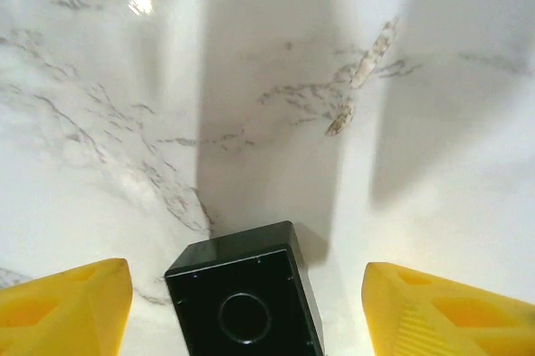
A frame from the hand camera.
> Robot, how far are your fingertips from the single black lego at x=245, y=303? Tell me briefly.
From the end effector fingertips to the single black lego at x=245, y=303 it is 0.9 centimeters.
